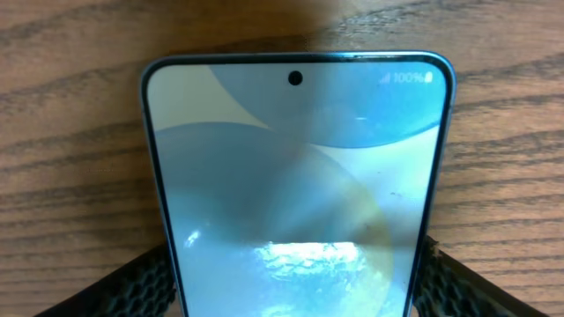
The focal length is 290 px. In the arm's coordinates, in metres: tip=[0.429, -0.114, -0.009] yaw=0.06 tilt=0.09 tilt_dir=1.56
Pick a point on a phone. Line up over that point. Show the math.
Phone: at (296, 137)
Spot straight below the gripper: (280, 260)
Error right in the image ≈ 0.004 m
Error up in the image ≈ 0.045 m
Image right, in the arm's axes = (cos(yaw), sin(yaw)) = (cos(0.06), sin(0.06)) = (0.998, 0.060)
Image up, in the arm's axes = (-sin(yaw), cos(yaw)) = (-0.060, 0.998)
Move = error right * image right + error up * image up = 0.004 * (0.998, 0.060) + 0.045 * (-0.060, 0.998) = (0.001, 0.045) m
New position = tip + move = (0.429, -0.114) + (0.001, 0.045) = (0.430, -0.069) m
Distance to move = sqrt(0.001^2 + 0.045^2) = 0.045 m
Lined up already (within 0.02 m)? 0.045 >= 0.02, so no
